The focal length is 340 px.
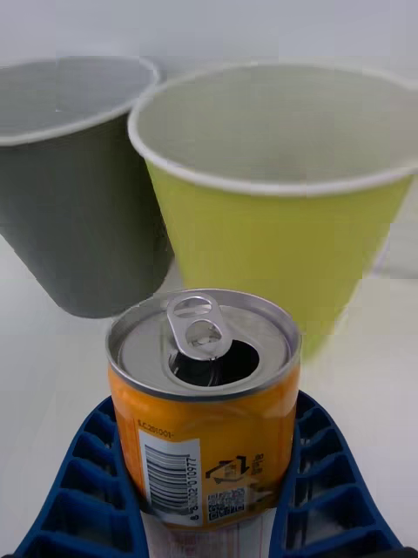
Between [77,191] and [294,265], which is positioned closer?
[294,265]

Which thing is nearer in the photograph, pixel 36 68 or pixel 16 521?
pixel 16 521

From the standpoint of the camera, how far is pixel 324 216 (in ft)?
0.588

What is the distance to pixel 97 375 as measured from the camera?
1.193 ft

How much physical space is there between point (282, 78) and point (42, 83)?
247mm

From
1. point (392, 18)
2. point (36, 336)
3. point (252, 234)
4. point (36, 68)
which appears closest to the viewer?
point (252, 234)

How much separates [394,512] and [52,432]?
0.992ft

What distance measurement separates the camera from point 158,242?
395mm

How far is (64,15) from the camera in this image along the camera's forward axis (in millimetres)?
329

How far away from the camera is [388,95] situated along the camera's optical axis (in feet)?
0.825

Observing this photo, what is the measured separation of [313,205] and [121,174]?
176mm

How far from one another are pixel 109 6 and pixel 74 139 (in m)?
0.167

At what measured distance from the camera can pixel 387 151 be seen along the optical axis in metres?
0.259

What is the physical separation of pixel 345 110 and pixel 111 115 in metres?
0.190

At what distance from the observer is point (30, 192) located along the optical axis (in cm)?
26.9

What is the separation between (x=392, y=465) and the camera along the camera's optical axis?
28.8cm

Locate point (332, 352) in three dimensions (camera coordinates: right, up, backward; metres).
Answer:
(0.136, -0.076, -0.365)

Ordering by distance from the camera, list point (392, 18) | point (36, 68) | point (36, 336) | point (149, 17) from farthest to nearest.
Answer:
point (36, 336) > point (36, 68) > point (149, 17) > point (392, 18)

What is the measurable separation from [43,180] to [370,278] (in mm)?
383

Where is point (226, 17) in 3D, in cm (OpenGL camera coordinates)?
(1.9, 22.8, -29.1)

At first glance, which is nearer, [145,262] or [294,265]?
[294,265]

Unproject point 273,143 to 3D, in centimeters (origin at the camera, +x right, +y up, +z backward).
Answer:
(6.5, 13.3, -32.9)

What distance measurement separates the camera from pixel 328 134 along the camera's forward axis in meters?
0.303
